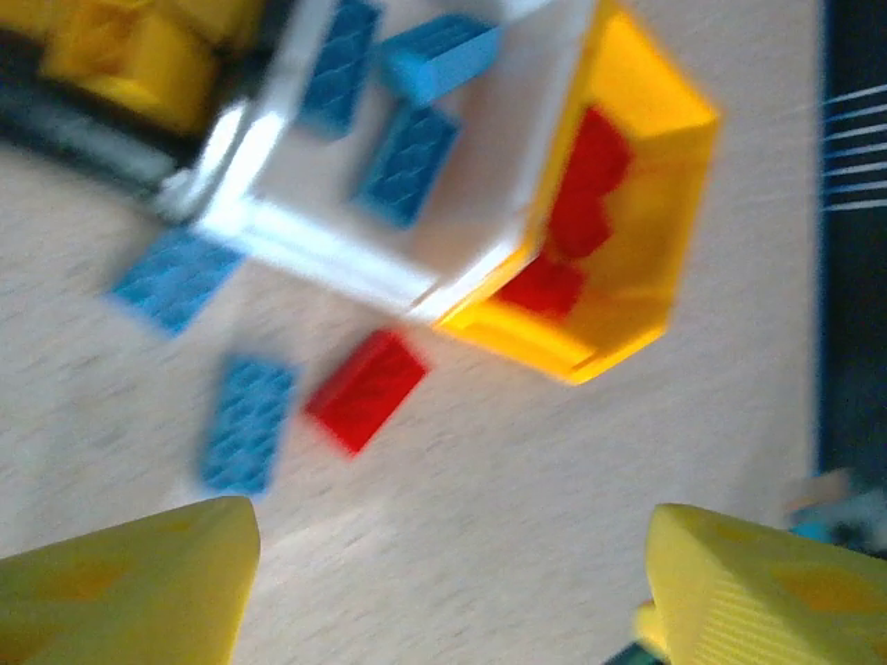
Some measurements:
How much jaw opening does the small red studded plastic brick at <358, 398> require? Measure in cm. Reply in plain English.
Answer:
To grasp the small red studded plastic brick at <358, 398>, the gripper must open about 3.6 cm.
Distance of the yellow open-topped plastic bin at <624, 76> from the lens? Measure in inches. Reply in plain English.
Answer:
From the lens, the yellow open-topped plastic bin at <624, 76> is about 12.0 in away.
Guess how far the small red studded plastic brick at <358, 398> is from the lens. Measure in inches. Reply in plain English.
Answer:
The small red studded plastic brick at <358, 398> sits 10.6 in from the camera.
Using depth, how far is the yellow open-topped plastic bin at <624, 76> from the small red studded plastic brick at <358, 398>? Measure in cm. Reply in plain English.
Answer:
Straight-line distance, the yellow open-topped plastic bin at <624, 76> to the small red studded plastic brick at <358, 398>: 23.4 cm.
